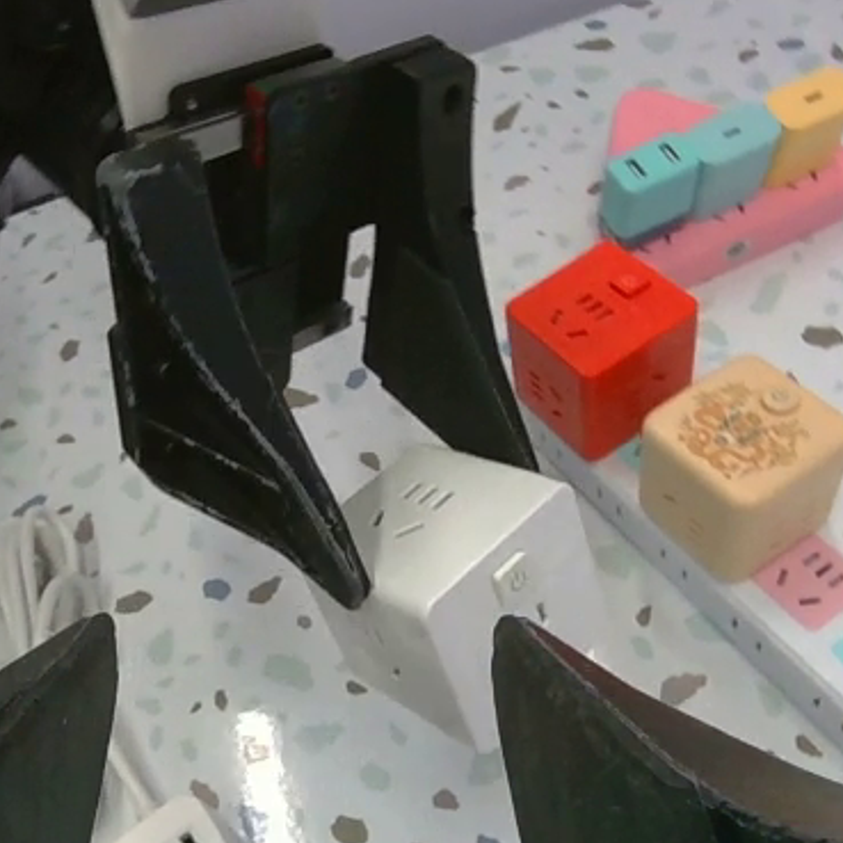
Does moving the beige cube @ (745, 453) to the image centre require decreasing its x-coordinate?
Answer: Yes
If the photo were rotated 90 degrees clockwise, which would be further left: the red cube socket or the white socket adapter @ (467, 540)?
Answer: The white socket adapter
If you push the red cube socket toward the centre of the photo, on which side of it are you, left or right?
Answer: Right
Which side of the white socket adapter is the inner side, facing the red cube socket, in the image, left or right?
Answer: Right
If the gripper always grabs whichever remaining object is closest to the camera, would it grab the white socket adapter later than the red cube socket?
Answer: No
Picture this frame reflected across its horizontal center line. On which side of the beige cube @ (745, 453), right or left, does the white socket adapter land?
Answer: Left
